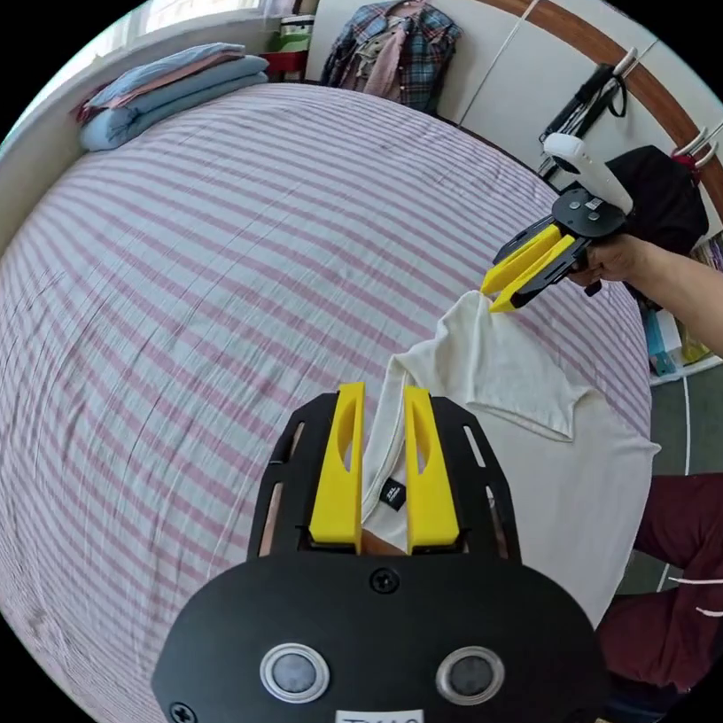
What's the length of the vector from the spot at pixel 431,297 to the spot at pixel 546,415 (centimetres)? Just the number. 27.6
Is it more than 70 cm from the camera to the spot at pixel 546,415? no
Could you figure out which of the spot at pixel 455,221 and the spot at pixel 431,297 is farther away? spot at pixel 455,221
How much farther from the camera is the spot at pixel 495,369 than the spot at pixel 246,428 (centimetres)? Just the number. 7.8
